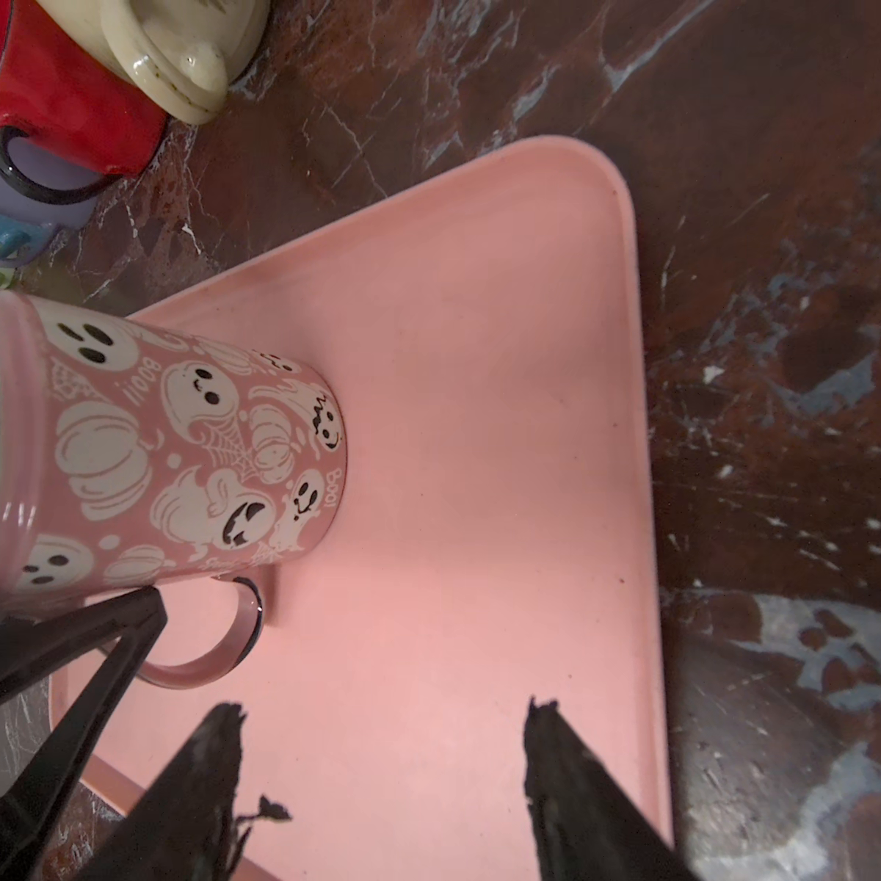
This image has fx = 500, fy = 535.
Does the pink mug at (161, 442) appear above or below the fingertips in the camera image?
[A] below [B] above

[B]

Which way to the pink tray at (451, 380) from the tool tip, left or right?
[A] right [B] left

[A]

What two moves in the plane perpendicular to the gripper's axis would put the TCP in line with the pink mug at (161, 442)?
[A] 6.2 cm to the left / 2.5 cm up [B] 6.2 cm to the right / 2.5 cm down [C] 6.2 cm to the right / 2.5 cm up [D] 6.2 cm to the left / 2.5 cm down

[A]

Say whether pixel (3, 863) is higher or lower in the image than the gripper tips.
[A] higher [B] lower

[B]

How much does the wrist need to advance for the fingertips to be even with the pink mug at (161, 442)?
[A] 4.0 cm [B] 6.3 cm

[B]

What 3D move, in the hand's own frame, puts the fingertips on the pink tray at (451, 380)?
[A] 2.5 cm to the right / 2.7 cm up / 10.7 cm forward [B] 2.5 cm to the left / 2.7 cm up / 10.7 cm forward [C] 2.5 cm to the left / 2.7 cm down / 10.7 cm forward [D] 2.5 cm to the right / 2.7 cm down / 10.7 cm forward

[A]

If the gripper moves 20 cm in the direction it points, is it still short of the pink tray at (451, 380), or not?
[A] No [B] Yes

[A]

